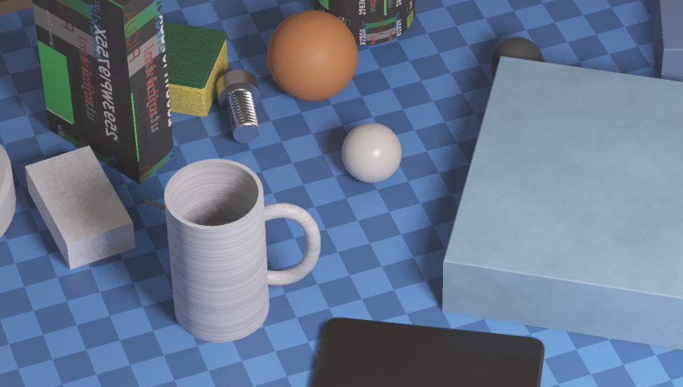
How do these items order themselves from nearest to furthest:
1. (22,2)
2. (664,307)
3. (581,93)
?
(664,307) < (581,93) < (22,2)

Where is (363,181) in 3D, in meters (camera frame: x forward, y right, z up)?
(1.852, 0.016, 0.009)

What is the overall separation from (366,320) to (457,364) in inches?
2.84

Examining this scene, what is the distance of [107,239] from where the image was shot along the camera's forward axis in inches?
71.13

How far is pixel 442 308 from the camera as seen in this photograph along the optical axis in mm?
1774

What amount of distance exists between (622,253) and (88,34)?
39.6cm

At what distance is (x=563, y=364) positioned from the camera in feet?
5.716

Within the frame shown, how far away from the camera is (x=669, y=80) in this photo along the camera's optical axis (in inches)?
73.27

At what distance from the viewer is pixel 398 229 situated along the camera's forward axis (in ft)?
6.013

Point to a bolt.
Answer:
(240, 102)

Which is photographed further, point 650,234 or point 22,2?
point 22,2

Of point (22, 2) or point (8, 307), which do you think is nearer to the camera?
point (8, 307)

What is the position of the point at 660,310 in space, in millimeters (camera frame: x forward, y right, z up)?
(1726, 212, -78)

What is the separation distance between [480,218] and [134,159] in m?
0.260

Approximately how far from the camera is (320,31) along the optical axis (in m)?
1.883

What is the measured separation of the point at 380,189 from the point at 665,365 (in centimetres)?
25.3

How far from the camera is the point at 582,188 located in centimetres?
178.6

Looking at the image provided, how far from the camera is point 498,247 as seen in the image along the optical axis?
68.83 inches
